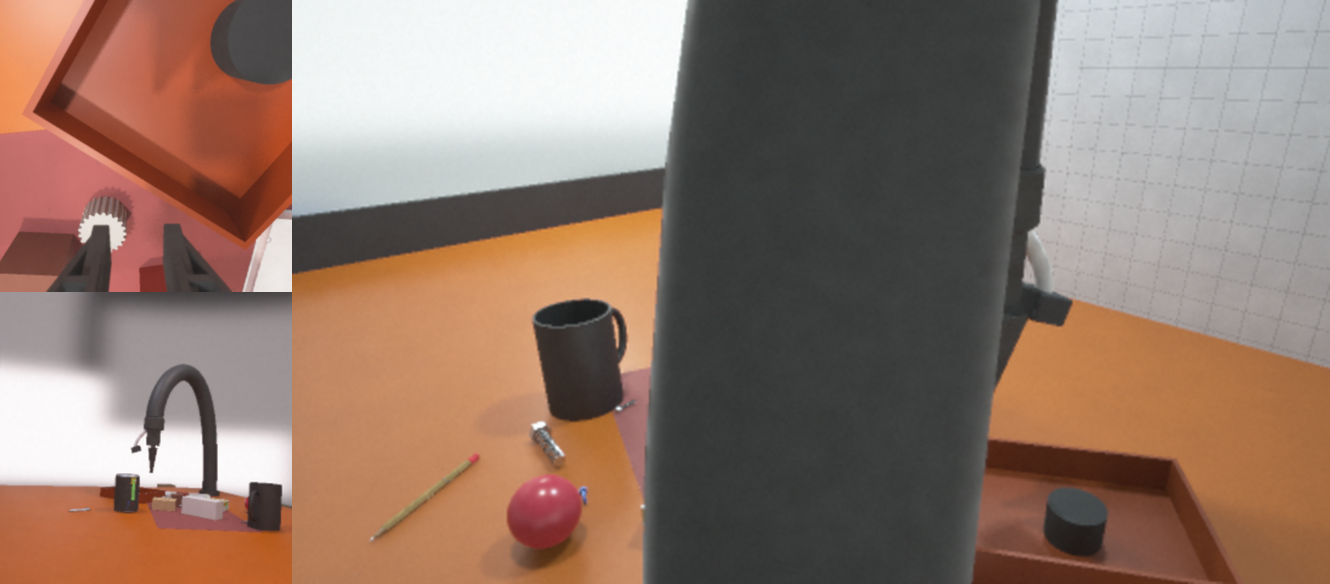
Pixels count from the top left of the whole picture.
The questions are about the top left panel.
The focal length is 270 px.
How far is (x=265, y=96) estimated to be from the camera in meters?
0.170

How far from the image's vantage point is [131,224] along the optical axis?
19.8cm

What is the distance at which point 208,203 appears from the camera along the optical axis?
0.614ft

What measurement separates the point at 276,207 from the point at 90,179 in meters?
0.116

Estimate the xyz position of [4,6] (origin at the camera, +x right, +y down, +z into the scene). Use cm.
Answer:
(-8.0, -7.9, 14.9)

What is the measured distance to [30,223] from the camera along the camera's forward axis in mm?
194

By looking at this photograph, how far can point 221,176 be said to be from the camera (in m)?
0.186

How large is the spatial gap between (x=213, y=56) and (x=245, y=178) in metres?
0.083

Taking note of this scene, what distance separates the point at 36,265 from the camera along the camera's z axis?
167 mm

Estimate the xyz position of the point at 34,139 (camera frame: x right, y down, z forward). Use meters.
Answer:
(-0.073, -0.004, 0.175)

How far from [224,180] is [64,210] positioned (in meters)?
0.114

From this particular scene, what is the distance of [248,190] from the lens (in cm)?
19.0

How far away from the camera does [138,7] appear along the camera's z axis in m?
0.150

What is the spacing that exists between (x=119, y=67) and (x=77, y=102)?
3.3 cm

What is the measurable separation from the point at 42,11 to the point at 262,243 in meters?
0.211

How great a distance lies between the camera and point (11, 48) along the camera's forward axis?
0.514ft

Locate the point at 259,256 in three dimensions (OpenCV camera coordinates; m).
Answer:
(0.083, 0.081, 0.204)
